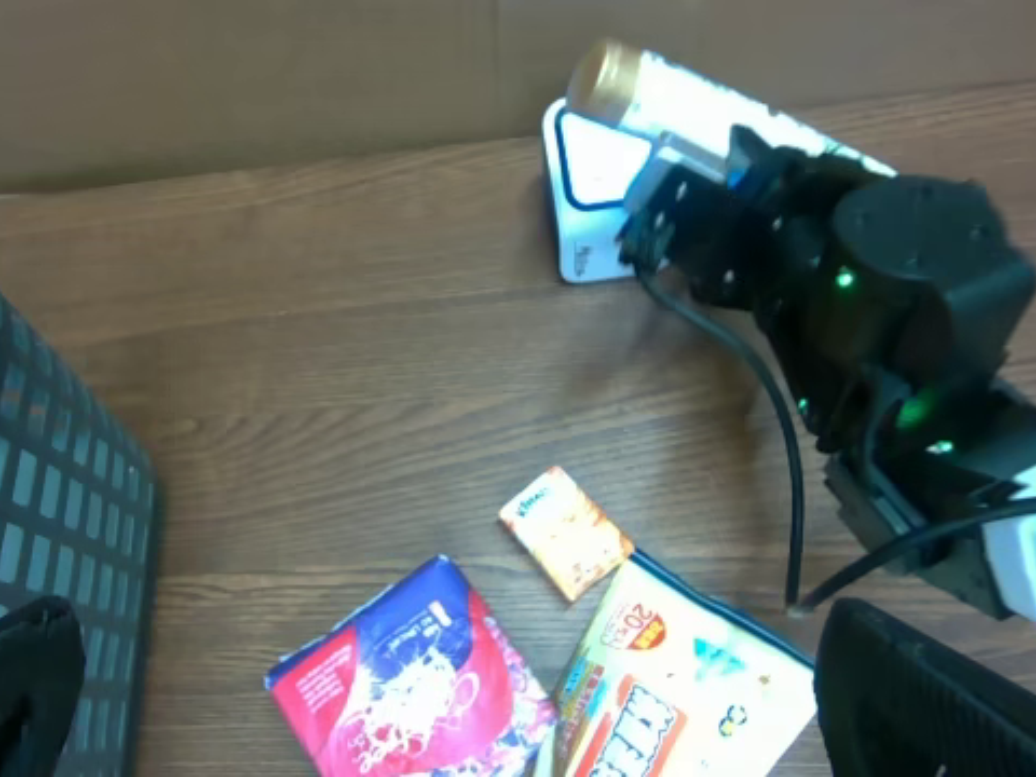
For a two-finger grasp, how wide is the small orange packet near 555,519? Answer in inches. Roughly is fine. 2
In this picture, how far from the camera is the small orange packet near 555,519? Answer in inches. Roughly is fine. 18
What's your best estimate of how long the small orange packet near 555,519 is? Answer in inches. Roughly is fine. 3
